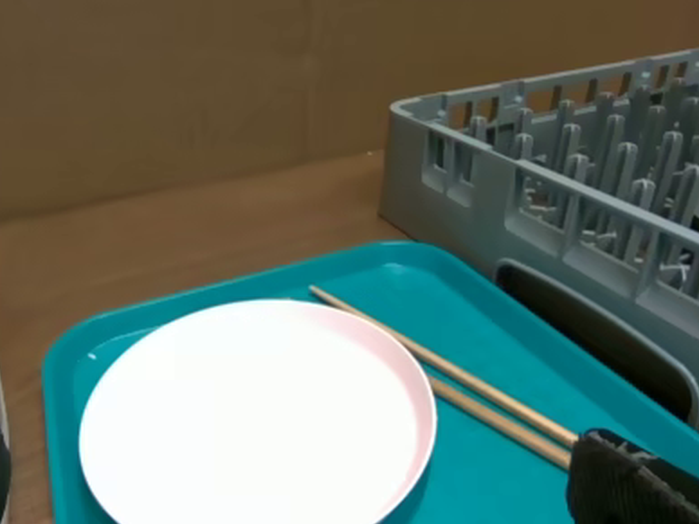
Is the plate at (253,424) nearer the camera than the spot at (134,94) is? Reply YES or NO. YES.
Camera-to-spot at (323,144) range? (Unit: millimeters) 677
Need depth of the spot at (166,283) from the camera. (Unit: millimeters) 453
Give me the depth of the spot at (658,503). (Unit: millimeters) 79
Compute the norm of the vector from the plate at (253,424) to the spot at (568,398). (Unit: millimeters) 182
